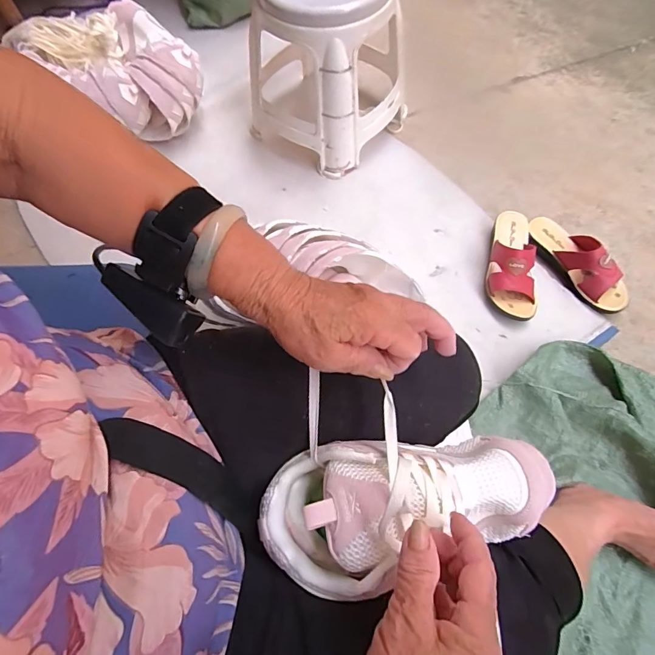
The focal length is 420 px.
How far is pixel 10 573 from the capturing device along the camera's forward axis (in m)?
0.144

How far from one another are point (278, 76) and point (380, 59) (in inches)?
11.46

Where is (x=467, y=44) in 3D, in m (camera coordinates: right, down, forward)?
(0.379, -0.768, 1.132)

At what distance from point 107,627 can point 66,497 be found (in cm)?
7.6

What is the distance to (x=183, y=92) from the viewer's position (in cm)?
89.4

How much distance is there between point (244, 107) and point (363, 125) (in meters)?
0.358

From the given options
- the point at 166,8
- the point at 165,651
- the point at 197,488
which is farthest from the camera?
the point at 166,8

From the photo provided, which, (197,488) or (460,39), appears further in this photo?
(460,39)

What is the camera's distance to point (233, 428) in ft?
1.212

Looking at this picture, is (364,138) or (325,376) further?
(364,138)

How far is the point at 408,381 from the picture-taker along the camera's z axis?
0.342 metres

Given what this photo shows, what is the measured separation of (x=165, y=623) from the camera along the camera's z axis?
0.222m

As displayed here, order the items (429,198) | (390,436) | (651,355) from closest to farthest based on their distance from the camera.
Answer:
(390,436) → (651,355) → (429,198)

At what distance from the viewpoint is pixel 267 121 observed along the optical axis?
0.935 metres

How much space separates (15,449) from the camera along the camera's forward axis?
15.8 cm

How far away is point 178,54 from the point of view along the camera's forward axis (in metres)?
0.870

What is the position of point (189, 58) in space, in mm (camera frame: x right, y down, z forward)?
(-291, -565, 879)

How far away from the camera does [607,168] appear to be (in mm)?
917

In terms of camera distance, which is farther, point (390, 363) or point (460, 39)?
point (460, 39)

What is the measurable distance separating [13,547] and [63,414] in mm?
55

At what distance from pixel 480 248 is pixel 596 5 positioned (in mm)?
926

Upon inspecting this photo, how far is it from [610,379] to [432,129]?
0.675m

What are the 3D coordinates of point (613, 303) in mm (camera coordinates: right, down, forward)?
(519, -44, 759)
